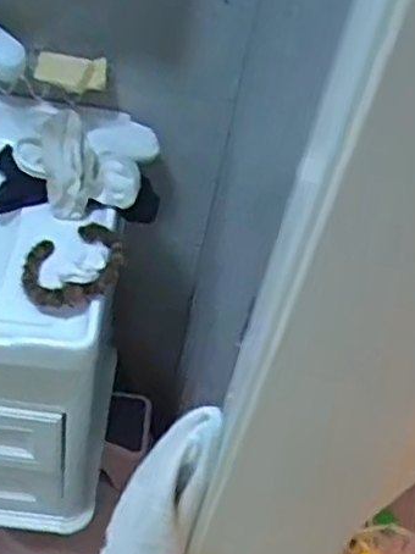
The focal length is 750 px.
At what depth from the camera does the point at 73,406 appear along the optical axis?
1003 mm

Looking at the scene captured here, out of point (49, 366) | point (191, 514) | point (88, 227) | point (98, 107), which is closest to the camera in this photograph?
point (191, 514)

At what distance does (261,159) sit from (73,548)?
0.86 meters

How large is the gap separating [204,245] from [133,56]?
0.35m

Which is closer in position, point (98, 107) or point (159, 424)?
point (98, 107)

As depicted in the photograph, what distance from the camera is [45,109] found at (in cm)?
118.1

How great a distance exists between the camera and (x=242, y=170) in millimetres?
1228

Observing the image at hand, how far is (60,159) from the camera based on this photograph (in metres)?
1.08

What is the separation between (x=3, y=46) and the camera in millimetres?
1085

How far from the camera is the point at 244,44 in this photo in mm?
1130

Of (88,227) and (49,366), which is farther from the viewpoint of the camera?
(88,227)

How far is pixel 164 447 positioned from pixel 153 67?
661mm

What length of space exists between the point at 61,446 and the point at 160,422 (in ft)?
1.77

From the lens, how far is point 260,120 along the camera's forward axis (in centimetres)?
111.7

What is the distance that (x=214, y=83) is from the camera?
1.19 meters

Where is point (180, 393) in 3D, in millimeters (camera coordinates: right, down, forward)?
(-59, 249, 1579)

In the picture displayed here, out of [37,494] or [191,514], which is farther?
[37,494]

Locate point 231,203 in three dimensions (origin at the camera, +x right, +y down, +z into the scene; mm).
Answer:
(40, -124, 1297)

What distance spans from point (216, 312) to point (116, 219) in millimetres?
442

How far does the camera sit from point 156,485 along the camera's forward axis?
2.576 ft

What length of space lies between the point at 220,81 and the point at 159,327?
0.53 metres

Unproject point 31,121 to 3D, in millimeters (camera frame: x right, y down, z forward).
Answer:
(-277, -242, 1185)

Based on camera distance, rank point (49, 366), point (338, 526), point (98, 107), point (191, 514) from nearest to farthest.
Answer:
point (191, 514)
point (49, 366)
point (98, 107)
point (338, 526)
